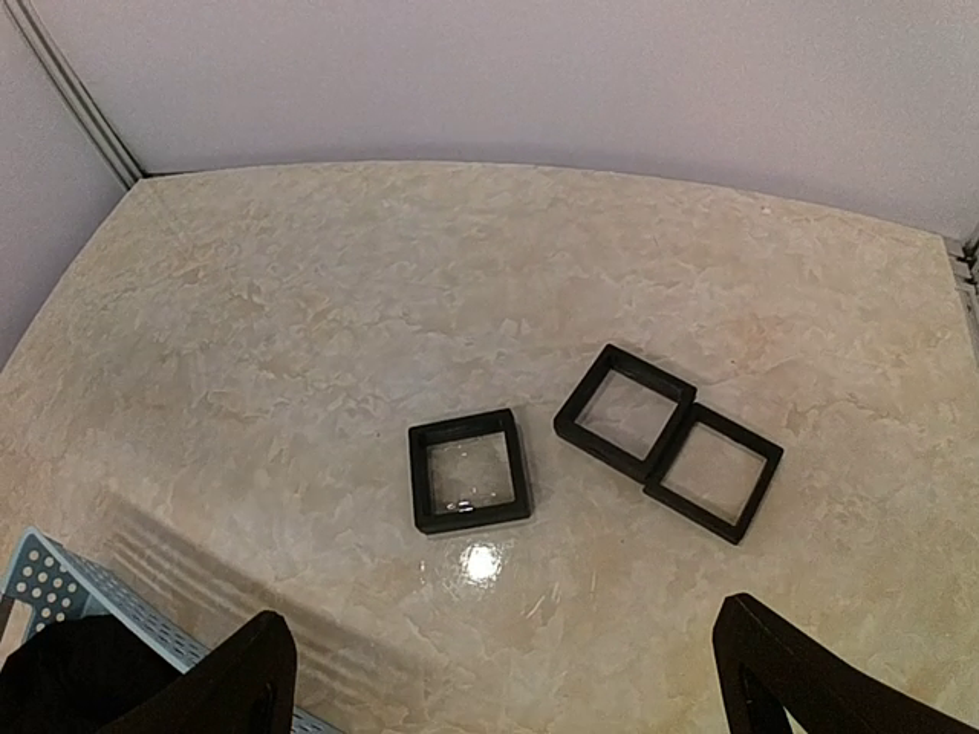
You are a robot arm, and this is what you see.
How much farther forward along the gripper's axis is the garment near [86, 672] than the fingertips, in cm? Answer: That'd be 8.3 centimeters.
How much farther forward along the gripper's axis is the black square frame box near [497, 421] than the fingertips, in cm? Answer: That'd be 22.7 centimeters.
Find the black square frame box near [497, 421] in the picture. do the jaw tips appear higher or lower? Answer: The jaw tips are lower in the picture.
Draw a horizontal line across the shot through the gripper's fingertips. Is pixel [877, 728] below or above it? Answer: In the shot, pixel [877, 728] is below the gripper's fingertips.
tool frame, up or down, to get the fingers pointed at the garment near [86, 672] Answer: For pointing at the garment near [86, 672], the required vertical shift in the tool frame is down.
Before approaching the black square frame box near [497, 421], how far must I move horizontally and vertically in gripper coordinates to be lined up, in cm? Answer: Shift 0.3 centimeters to the right and 8.5 centimeters down.
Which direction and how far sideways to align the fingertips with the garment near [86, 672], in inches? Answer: Best guess: 12.3 inches to the left.
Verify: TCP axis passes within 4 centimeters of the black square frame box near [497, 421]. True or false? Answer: false
